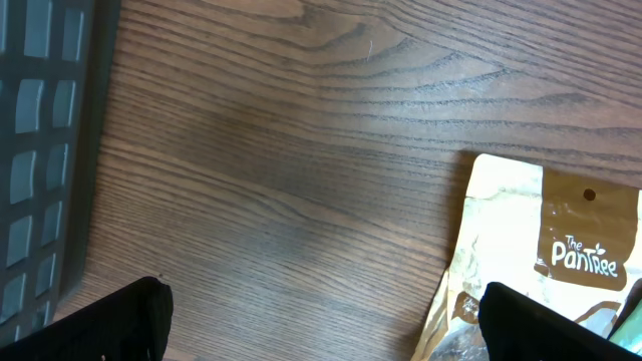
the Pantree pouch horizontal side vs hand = Right
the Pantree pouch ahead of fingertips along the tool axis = 8.7 cm
